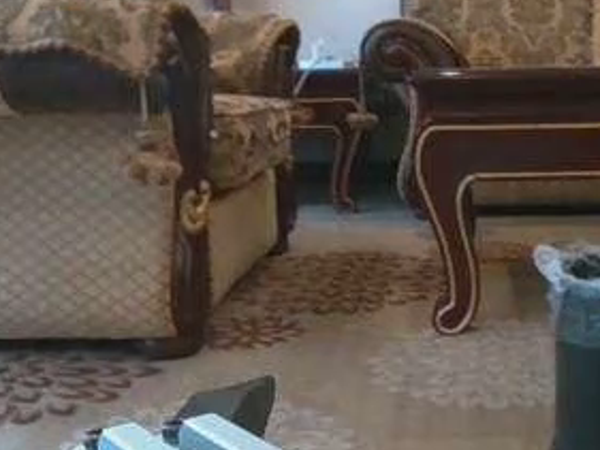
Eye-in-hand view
What's the depth of point [257, 271] in this frame? Tell me briefly.
Answer: Roughly 2.23 m.
Which of the two, point [490, 197] or point [562, 425], is further from the camera? Answer in a sentence.
Answer: Point [490, 197] lies farther out.
what is distance of point [526, 252] to the camera
Answer in a sentence.
Answer: I'd estimate 2.27 m.
Between point [118, 77] and point [197, 303], which is at greater depth? Tell me briefly.
Answer: Farther: point [197, 303]
Please report the distance between the lens and point [116, 107]. Tell me briefly.
Answer: Close to 1.43 m.
